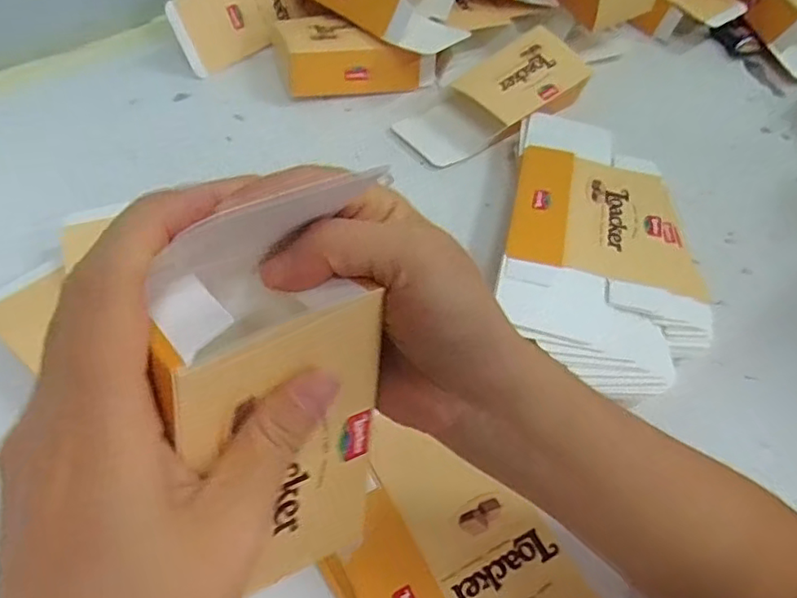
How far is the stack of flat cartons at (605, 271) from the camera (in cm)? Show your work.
Endpoints: (606, 129), (606, 396)
True size ≈ 19.9 cm
Size in pixels = 396 - 129 = 267 px
Focal length ≈ 600 px
Depth = focal length × true size / size in pixels = 600 × 19.9 / 267 = 44.7 cm
